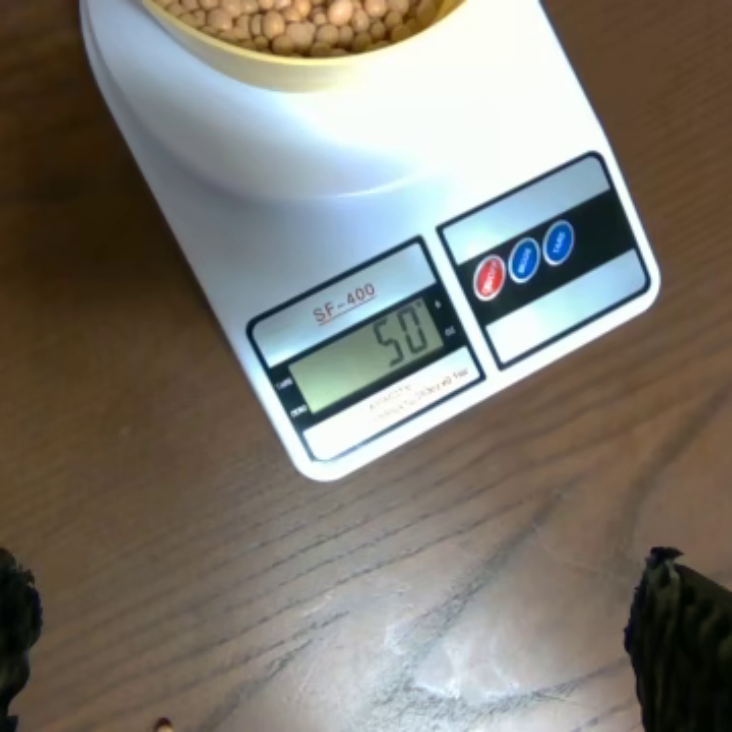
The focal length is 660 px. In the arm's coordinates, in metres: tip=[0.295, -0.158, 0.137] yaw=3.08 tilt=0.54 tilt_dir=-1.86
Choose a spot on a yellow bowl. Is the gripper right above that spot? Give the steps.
Yellow bowl: at (263, 70)
Going straight down, the gripper lands at: (285, 488)
Offset right in the picture ≈ -0.011 m
Offset up in the picture ≈ 0.117 m
Picture right, in the arm's axes = (cos(yaw), sin(yaw)) = (cos(3.08), sin(3.08)) = (-0.998, 0.062)
Picture up, in the arm's axes = (-sin(yaw), cos(yaw)) = (-0.062, -0.998)
Move = offset right · picture right + offset up · picture up = -0.011 · (-0.998, 0.062) + 0.117 · (-0.062, -0.998) = (0.004, -0.117) m
Goal = tip + move = (0.295, -0.158) + (0.004, -0.117) = (0.299, -0.275) m
Distance to move = √(0.004² + (-0.117)²) = 0.117 m
Lined up (within 0.02 m)? 0.117 ≥ 0.02, so no
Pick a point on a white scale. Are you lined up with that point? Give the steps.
White scale: at (403, 216)
Going straight down, the gripper lands at: (285, 488)
Offset right in the picture ≈ 0.037 m
Offset up in the picture ≈ 0.093 m
Picture right, in the arm's axes = (cos(yaw), sin(yaw)) = (cos(3.08), sin(3.08)) = (-0.998, 0.062)
Picture up, in the arm's axes = (-sin(yaw), cos(yaw)) = (-0.062, -0.998)
Move = offset right · picture right + offset up · picture up = 0.037 · (-0.998, 0.062) + 0.093 · (-0.062, -0.998) = (-0.043, -0.091) m
Goal = tip + move = (0.295, -0.158) + (-0.043, -0.091) = (0.252, -0.249) m
Distance to move = √((-0.043)² + (-0.091)²) = 0.101 m
Lined up (within 0.02 m)? 0.101 ≥ 0.02, so no
